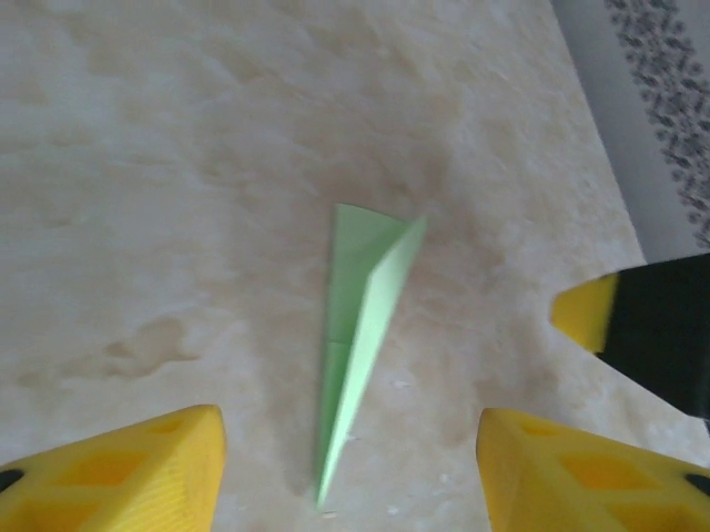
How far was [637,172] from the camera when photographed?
60.4 cm

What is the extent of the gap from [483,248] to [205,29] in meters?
0.28

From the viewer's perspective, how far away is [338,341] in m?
0.28

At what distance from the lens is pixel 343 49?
0.36m

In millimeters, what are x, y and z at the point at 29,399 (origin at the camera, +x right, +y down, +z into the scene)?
(-141, 58, 192)

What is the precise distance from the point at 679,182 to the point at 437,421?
505mm

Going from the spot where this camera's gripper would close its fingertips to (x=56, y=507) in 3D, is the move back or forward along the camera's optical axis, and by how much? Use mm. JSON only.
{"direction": "back", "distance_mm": 35}

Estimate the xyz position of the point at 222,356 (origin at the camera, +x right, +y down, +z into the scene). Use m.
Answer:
(-0.069, 0.048, 0.242)

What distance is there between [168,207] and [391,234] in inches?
6.28

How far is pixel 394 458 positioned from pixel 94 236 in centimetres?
22.1

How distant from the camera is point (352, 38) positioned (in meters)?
0.37

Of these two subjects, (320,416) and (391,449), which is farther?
(391,449)

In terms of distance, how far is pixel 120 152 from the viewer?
24.0cm

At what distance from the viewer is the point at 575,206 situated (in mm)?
495

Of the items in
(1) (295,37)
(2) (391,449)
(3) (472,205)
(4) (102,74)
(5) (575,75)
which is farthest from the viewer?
(5) (575,75)

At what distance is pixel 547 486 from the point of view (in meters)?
0.06

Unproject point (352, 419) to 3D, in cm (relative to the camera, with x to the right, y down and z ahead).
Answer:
(0.3, 9.4, 27.3)

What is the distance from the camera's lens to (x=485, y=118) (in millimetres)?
443

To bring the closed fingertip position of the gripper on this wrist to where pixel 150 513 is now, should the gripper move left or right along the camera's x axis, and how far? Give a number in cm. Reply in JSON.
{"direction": "left", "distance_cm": 2.9}

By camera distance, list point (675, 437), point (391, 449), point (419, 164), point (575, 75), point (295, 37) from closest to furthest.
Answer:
point (391, 449) < point (295, 37) < point (419, 164) < point (675, 437) < point (575, 75)

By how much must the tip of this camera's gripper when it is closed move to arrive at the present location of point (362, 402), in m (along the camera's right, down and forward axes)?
(0.009, 0.052, 0.188)

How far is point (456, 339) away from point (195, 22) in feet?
0.96

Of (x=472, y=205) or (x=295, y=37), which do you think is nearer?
(x=295, y=37)

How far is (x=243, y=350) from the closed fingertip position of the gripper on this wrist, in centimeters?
16.7

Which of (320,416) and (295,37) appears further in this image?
(295,37)

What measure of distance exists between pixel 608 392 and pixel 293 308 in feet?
1.15

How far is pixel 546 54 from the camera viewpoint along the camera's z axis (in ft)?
1.83
